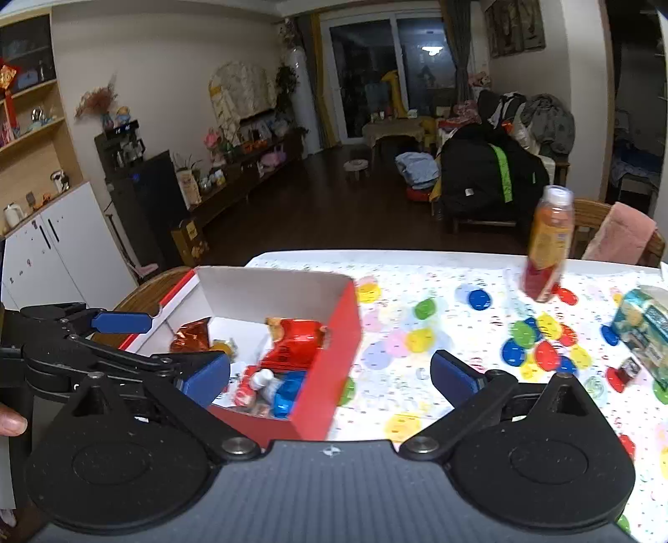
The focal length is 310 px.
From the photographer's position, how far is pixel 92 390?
66 mm

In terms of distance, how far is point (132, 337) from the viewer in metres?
0.37

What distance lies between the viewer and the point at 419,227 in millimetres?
2182

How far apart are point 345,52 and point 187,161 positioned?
3102mm

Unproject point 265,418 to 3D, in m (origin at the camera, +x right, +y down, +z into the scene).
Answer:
(-0.056, 0.122, 0.251)

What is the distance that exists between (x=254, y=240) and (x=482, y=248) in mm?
1714

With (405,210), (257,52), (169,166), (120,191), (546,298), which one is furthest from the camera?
(257,52)

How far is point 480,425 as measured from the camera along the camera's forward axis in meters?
0.06

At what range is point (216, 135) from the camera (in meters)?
2.93

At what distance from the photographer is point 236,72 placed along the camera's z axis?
9.881ft

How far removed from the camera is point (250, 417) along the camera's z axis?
25.9 centimetres

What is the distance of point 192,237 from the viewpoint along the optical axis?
88.62 inches

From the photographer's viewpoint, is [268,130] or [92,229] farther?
[268,130]

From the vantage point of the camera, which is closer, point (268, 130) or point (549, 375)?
point (549, 375)

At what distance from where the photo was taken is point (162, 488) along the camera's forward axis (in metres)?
0.04

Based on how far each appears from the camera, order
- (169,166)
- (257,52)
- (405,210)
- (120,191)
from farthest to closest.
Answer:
(257,52), (405,210), (169,166), (120,191)

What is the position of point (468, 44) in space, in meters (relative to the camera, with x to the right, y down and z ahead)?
(1.975, -3.350, 3.210)

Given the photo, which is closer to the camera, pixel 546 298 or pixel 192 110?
pixel 546 298

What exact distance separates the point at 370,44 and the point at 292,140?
78.77 inches

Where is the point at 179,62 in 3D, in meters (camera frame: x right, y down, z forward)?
(-1.478, -2.122, 2.259)

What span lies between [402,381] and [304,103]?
15.425 feet

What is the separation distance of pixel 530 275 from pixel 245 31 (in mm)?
4410

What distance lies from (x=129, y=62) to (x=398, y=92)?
3.64m
